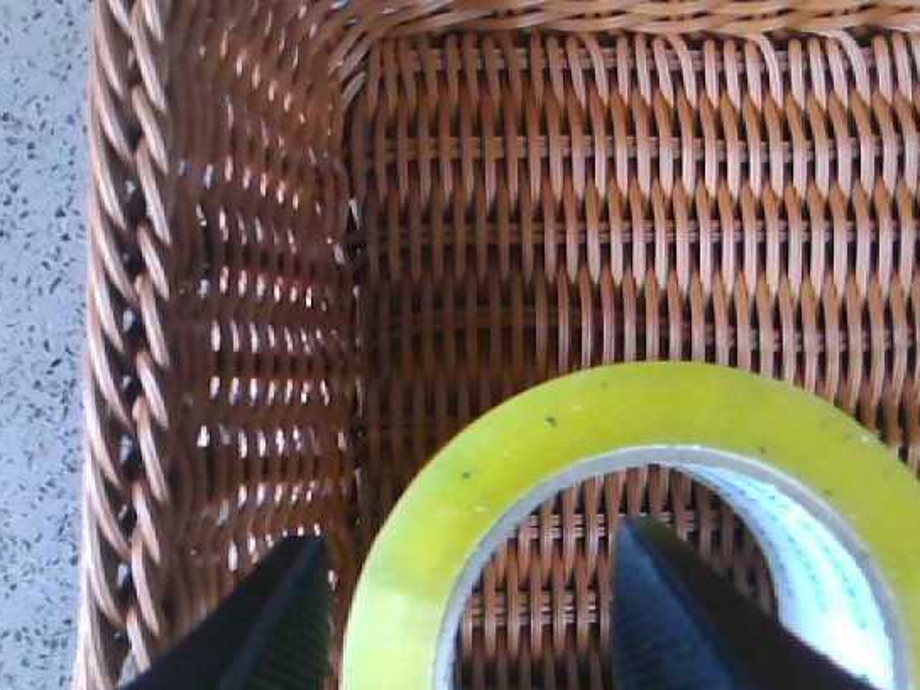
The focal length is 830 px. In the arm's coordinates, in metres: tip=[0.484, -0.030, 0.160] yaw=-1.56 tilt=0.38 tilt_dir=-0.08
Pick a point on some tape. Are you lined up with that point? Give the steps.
Tape: pixel (670, 508)
Where the gripper would land: (477, 565)
Error right in the image: about 0.047 m
Error up in the image: about 0.004 m
Image right, in the arm's axes = (cos(yaw), sin(yaw)) = (cos(-1.56), sin(-1.56)) = (0.011, -1.000)
Image up, in the arm's axes = (-sin(yaw), cos(yaw)) = (1.000, 0.011)
Move = error right * image right + error up * image up = 0.047 * (0.011, -1.000) + 0.004 * (1.000, 0.011) = (0.005, -0.047) m
New position = tip + move = (0.484, -0.030) + (0.005, -0.047) = (0.489, -0.077) m
Length of the move = sqrt(0.005^2 + (-0.047)^2) = 0.047 m
Lined up (within 0.02 m)? 0.047 >= 0.02, so no
